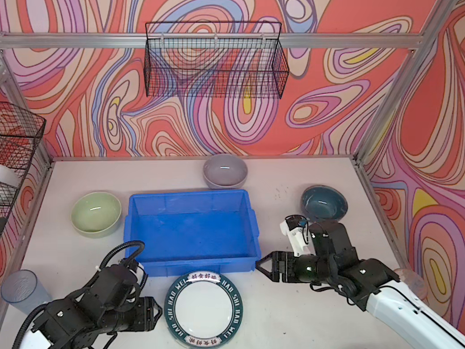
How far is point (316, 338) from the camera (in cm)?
82.8
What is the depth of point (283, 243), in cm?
100.6
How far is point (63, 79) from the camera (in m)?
1.030
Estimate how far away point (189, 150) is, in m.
1.262
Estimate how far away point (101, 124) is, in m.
1.165
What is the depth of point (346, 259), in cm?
61.8
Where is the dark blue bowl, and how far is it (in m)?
(317, 200), 1.075 m
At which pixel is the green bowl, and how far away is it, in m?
(94, 214), 1.053 m
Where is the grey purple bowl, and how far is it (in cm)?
(226, 171), 115.8 cm
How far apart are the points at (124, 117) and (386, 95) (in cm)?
88.4
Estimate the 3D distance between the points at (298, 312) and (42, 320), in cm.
64.5
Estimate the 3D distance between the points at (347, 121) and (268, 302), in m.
0.718
